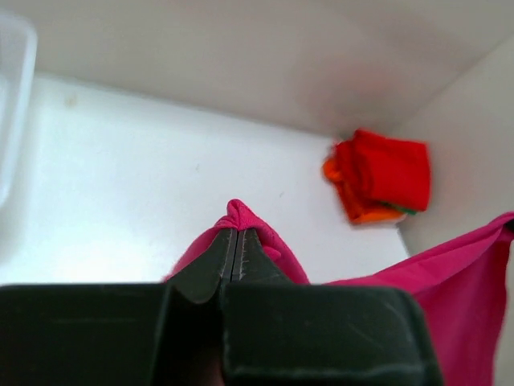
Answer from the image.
If a crop mistakenly cut the folded orange tee near (353, 207) out of the photo, which half was removed, right or left?
right
If the camera had to face the folded bright red tee near (387, 167) squarely, which way would it rotate, left or right?
right
To get the folded orange tee near (353, 207) out of the picture by the shortest sideways route, do I slide it right or left?
right
Which way must the camera pan, right or left, for the folded bright red tee near (387, 167) to arrive at the middle of the frame?
right
